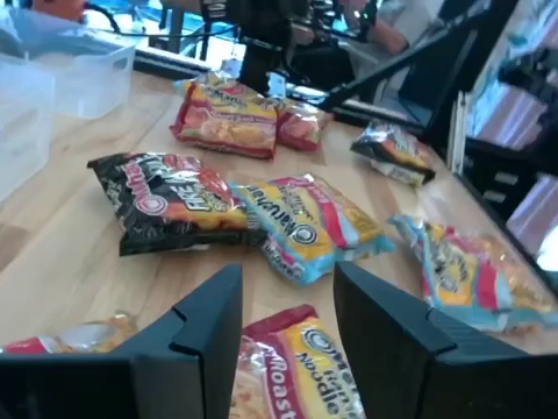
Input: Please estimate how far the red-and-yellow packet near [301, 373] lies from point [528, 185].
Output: 78.3 cm
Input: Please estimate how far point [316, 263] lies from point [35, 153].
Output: 27.9 cm
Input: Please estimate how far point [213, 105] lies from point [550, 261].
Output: 46.4 cm
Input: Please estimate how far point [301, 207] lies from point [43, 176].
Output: 24.6 cm
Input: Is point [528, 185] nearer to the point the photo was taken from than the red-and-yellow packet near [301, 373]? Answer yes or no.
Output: no
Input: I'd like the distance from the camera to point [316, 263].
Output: 30.7 cm
